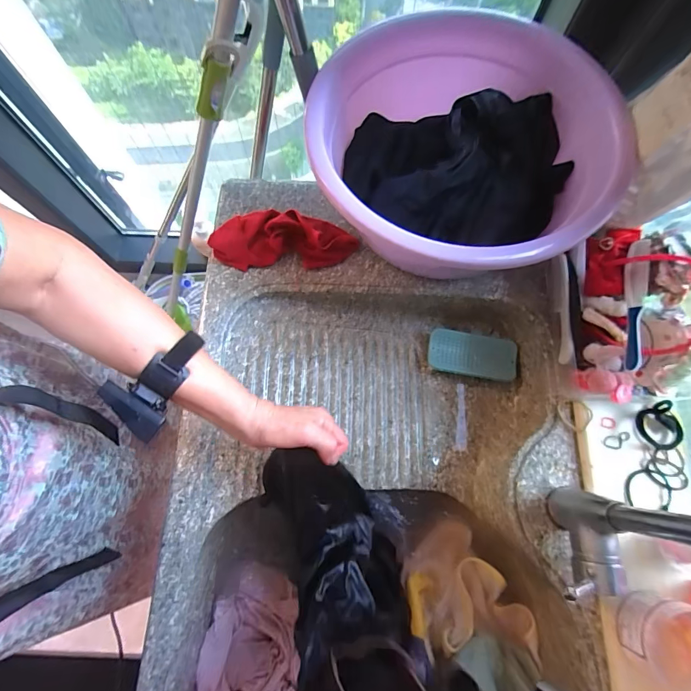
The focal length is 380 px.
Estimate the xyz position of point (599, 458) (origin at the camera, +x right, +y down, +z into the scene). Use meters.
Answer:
(0.321, 0.143, 0.484)

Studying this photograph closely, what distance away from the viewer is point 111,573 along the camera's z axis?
57.3 centimetres

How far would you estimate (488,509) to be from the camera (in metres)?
0.534

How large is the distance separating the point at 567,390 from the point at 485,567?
286 millimetres

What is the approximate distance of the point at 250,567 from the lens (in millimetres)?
564

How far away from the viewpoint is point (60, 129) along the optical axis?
982 mm

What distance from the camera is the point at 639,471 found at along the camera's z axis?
482 mm

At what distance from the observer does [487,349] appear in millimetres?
602

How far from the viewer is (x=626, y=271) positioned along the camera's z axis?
49.2 centimetres

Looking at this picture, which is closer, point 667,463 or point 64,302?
point 64,302

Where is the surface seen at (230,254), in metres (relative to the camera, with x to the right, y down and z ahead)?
(-0.170, -0.134, 0.565)

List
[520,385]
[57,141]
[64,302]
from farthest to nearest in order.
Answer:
[57,141] > [520,385] > [64,302]

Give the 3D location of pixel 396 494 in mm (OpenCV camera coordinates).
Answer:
(77, 228, 585)

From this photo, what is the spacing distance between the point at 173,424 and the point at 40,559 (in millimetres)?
379

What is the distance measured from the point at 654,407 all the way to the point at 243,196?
0.659 meters

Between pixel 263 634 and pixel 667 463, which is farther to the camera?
pixel 263 634

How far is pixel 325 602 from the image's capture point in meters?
0.416

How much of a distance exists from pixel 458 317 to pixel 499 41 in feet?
1.297

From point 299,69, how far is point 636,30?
16.56 inches

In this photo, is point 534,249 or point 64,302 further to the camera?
point 534,249

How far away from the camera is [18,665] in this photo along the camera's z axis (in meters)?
1.080

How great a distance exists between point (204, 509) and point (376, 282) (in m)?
0.388

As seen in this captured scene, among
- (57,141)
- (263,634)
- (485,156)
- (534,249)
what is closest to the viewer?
(534,249)
